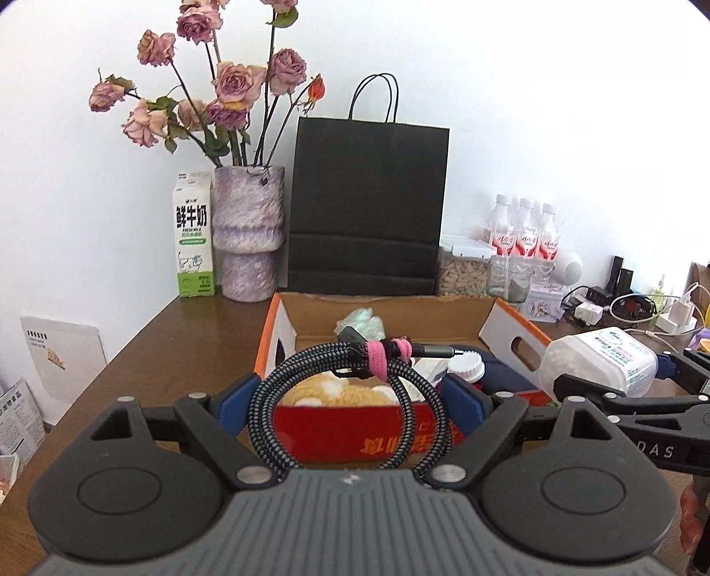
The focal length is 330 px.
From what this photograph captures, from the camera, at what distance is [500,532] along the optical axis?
0.041 metres

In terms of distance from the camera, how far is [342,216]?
0.540 meters

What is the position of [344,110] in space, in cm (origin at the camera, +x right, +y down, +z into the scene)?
(-1.7, -36.0, 56.9)

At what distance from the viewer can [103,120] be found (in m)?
0.529

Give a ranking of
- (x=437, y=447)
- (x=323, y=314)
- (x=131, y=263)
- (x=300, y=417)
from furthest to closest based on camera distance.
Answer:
1. (x=131, y=263)
2. (x=323, y=314)
3. (x=300, y=417)
4. (x=437, y=447)

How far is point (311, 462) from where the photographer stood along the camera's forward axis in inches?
10.28

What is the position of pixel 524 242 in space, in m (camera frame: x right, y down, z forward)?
(0.359, -0.114, 0.622)

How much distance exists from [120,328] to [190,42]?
0.722 metres

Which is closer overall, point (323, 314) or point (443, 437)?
point (443, 437)

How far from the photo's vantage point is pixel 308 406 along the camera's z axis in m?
0.234

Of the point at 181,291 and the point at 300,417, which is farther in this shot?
the point at 181,291

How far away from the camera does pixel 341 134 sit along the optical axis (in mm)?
500

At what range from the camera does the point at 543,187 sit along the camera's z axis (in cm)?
62.8

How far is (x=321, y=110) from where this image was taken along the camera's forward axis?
0.567 meters

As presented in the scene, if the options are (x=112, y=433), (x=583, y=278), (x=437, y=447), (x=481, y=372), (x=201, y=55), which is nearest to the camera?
(x=112, y=433)

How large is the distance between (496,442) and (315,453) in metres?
0.219

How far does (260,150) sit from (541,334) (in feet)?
1.622

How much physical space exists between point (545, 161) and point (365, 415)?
0.683 metres

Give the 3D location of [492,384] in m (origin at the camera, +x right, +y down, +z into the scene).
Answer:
(0.148, 0.093, 0.320)

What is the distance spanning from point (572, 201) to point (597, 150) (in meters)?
0.161

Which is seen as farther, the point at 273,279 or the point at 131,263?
the point at 131,263

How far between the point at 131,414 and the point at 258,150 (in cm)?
49.9

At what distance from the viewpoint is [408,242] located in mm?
552
